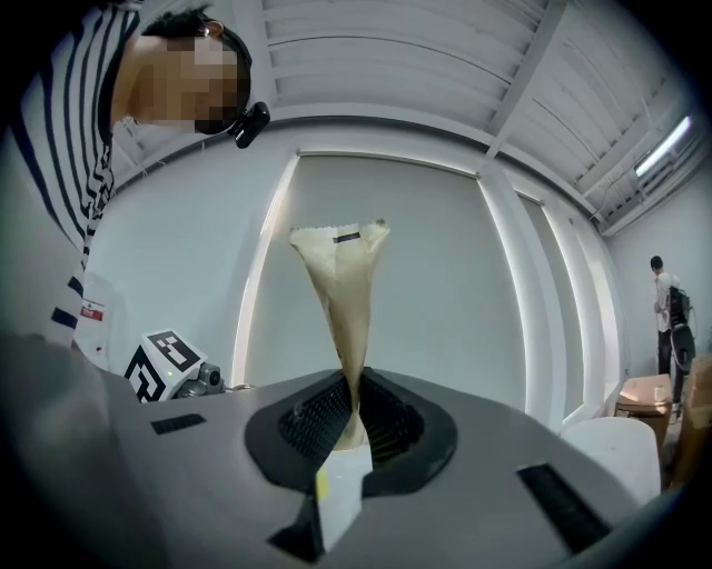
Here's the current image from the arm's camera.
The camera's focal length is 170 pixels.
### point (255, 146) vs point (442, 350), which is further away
point (255, 146)

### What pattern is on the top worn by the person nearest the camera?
Dark and white stripes

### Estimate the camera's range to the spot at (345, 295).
3.2 inches

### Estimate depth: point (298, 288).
29.2 inches

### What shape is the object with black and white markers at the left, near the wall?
A cube

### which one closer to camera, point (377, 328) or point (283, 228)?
point (377, 328)

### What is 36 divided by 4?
36 divided by 4 is 9.

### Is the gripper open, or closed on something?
The gripper is closed on a pale, crumpled packet.

